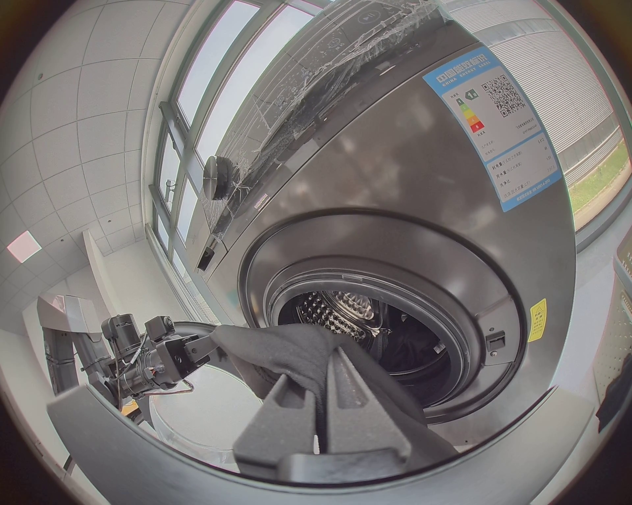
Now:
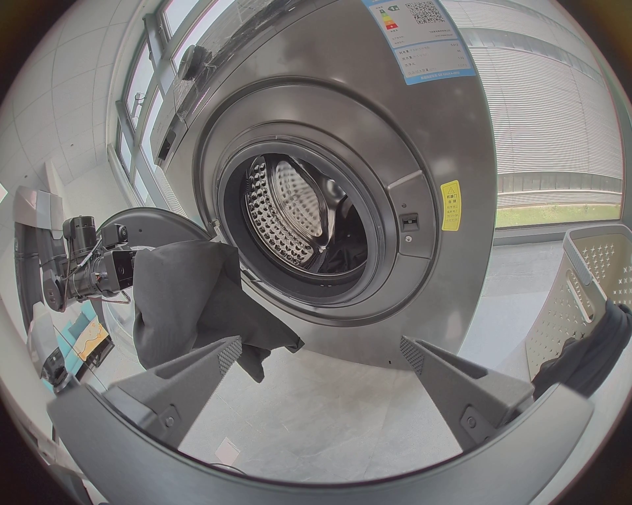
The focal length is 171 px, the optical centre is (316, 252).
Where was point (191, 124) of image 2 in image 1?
[231, 247]
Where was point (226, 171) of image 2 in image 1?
[279, 299]
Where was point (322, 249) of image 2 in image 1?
[375, 331]
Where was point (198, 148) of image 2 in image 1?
[242, 270]
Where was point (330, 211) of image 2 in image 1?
hidden
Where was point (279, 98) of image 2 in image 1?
[339, 232]
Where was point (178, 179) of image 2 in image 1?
[223, 291]
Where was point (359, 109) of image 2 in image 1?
[446, 244]
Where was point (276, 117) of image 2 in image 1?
[337, 251]
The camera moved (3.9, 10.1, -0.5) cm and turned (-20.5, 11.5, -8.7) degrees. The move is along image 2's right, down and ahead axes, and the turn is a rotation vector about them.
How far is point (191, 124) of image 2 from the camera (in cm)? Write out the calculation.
In image 1: (231, 247)
Lens distortion: too large to triangulate
Depth ~ 20.3 cm
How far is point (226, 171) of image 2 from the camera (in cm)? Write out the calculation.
In image 1: (279, 299)
Lens distortion: too large to triangulate
Depth ~ 24.4 cm
